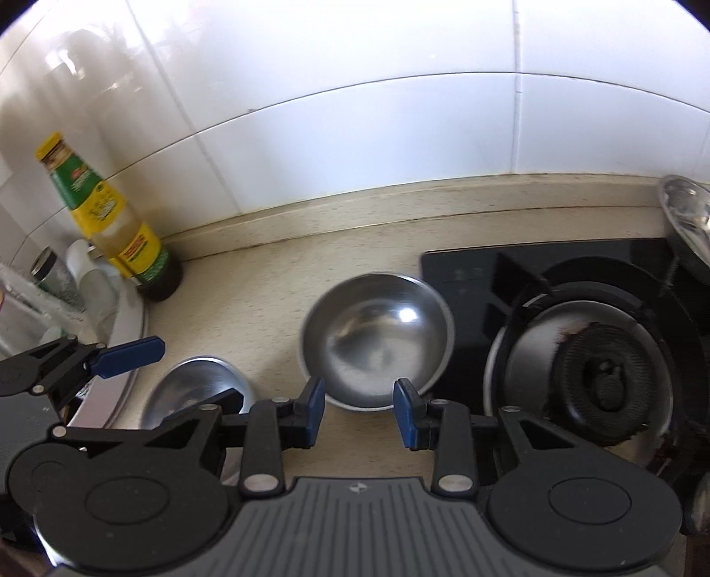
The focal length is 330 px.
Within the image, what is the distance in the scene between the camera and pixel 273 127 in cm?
28.8

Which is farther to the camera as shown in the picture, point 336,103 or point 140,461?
point 336,103

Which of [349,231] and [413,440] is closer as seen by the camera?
[413,440]

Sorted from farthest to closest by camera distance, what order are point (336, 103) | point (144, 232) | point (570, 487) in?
point (144, 232)
point (336, 103)
point (570, 487)

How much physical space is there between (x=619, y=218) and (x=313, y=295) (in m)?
0.397

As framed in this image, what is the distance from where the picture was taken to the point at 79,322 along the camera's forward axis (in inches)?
12.56

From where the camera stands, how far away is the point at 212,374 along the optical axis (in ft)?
0.767

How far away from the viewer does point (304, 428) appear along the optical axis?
0.092m

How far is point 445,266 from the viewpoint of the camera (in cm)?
32.4

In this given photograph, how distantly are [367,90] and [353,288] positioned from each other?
7.27 inches

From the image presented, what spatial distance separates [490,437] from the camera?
0.086 meters

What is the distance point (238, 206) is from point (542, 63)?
0.376 m

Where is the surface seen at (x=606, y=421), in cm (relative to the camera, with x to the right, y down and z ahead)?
(18.2, 8.3, 18.0)

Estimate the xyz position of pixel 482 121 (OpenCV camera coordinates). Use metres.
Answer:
(0.125, -0.185, 0.276)

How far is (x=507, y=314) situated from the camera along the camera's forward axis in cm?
27.9

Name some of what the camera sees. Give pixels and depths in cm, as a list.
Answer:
- steel bowl [377, 340]: 26.9 cm
- counter [249, 284]: 37.6 cm

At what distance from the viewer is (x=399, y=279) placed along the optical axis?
10.14 inches

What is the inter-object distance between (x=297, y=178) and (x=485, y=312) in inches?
9.56
